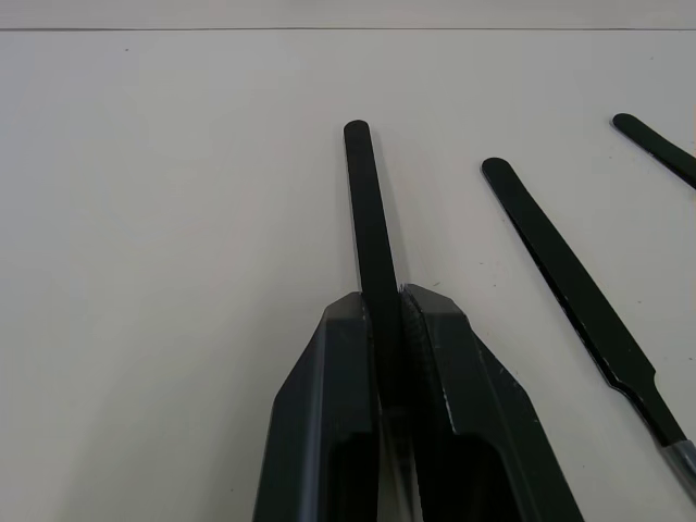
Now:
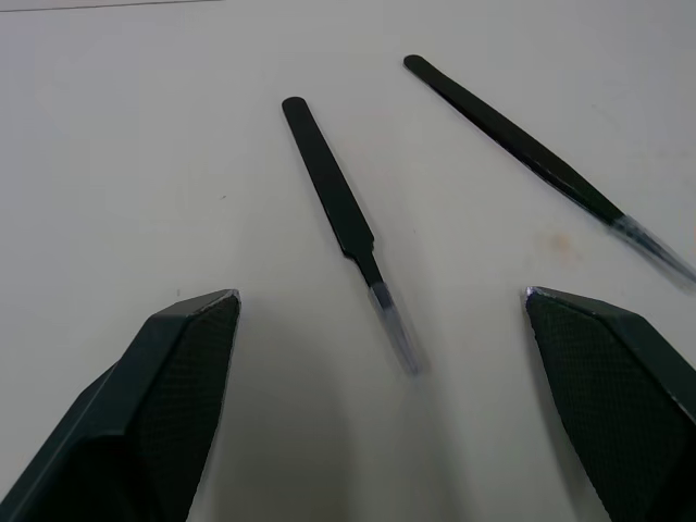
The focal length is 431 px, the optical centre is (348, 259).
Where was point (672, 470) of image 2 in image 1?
on the gripper
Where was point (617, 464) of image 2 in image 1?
on the gripper
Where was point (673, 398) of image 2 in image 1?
on the gripper
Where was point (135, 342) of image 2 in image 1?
on the gripper
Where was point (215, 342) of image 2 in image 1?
on the gripper
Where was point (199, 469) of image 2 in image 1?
on the gripper
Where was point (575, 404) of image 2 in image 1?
on the gripper
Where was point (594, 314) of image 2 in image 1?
on the gripper
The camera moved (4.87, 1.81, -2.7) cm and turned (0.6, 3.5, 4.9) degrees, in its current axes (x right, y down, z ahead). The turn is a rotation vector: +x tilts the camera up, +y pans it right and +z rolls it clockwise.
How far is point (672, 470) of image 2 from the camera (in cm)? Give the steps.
Match in image 1: it moves with the camera, so can't triangulate
Depth by eye ≈ 5.8 cm
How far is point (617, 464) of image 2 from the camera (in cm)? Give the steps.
Match in image 1: it moves with the camera, so can't triangulate
Depth by eye ≈ 6.8 cm
